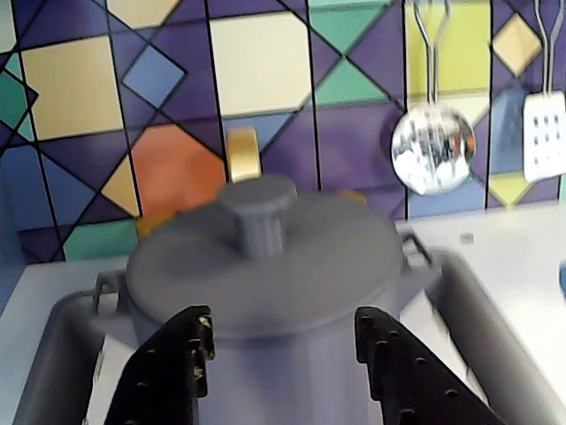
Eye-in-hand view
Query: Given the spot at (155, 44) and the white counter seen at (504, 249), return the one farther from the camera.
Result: the white counter seen at (504, 249)
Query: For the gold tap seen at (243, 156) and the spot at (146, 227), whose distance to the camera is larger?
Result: the spot at (146, 227)
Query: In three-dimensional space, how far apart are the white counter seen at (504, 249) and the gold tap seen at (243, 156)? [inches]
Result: ~7.2 in
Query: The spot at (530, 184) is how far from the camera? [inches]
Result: ~15.3 in
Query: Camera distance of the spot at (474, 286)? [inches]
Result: ~12.2 in
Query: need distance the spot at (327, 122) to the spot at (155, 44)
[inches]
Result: ~4.2 in
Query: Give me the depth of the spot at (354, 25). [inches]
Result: ~12.6 in
